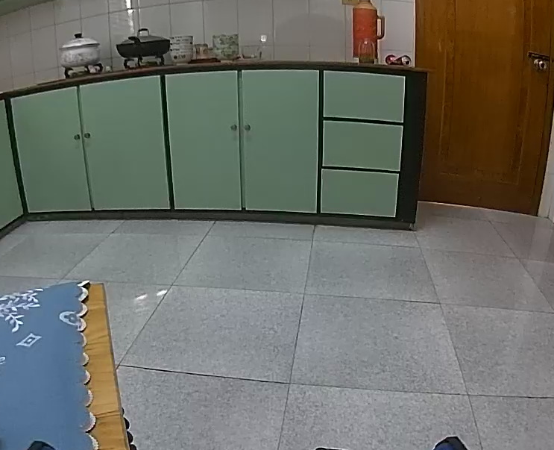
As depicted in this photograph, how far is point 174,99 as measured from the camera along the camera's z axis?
209.5 centimetres

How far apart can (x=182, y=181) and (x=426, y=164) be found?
138.8 centimetres

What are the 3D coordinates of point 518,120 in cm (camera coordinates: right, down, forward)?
(142.7, -67.7, 242.0)

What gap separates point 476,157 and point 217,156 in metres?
1.51

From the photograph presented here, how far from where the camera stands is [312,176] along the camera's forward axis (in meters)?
2.15

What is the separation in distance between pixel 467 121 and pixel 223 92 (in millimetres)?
1403

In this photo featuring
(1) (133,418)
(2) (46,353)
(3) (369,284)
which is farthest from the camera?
(3) (369,284)

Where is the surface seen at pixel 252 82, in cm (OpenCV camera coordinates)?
(-10.3, -65.5, 202.6)

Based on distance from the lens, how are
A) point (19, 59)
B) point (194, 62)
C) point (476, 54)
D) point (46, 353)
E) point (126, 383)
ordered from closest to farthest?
point (46, 353) → point (126, 383) → point (194, 62) → point (476, 54) → point (19, 59)

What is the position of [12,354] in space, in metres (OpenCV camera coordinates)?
(-0.304, 0.137, 0.447)

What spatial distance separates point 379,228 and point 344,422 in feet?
4.29

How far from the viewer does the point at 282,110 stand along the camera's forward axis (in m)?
2.06

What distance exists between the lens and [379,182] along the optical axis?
83.28 inches

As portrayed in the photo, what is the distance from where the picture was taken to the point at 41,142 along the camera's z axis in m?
2.25

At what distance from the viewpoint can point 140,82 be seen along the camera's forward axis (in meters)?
2.08

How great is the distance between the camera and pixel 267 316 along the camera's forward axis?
1461mm

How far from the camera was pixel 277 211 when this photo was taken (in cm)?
223.5

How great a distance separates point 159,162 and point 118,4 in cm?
113.7

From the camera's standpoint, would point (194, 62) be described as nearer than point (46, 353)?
No

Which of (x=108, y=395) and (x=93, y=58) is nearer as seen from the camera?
(x=108, y=395)

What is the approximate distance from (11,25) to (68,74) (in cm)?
83.8

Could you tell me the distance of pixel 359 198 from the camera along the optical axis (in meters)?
2.16

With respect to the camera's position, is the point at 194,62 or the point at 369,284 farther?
the point at 194,62
